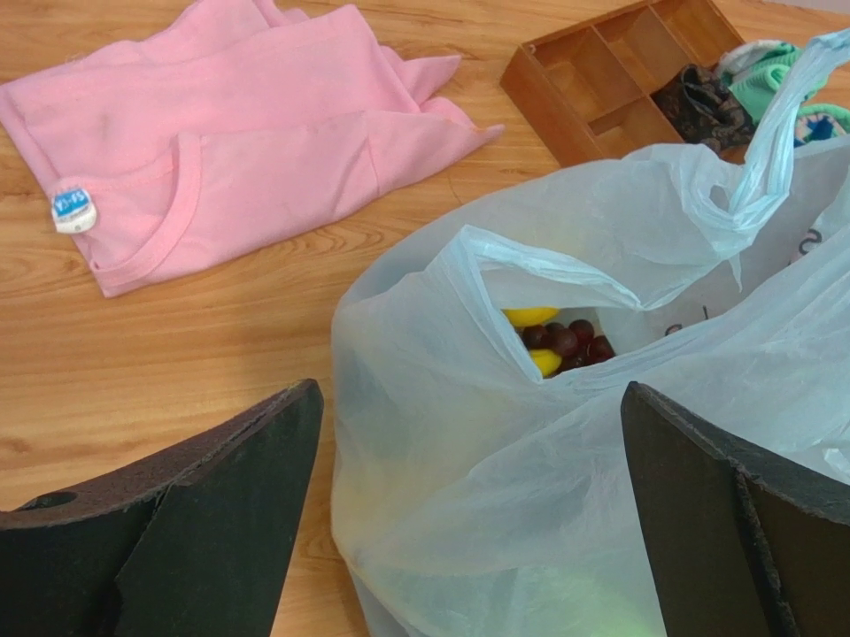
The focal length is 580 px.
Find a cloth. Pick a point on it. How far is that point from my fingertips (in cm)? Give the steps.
Where the fingertips would meet: at (470, 397), depth ≈ 14.9 cm
Cloth: at (696, 100), depth ≈ 53.5 cm
Forward = object depth - fingertip depth = 53.5 - 14.9 = 38.6 cm
Right of the fingertips ≈ 20.9 cm
Down from the fingertips ≈ -22.8 cm
Total distance = √(forward² + right² + down²) = √(38.6² + 20.9² + (-22.8)²) = 49.5 cm
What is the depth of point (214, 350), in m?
0.376
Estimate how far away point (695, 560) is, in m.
0.100
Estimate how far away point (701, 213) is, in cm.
25.0
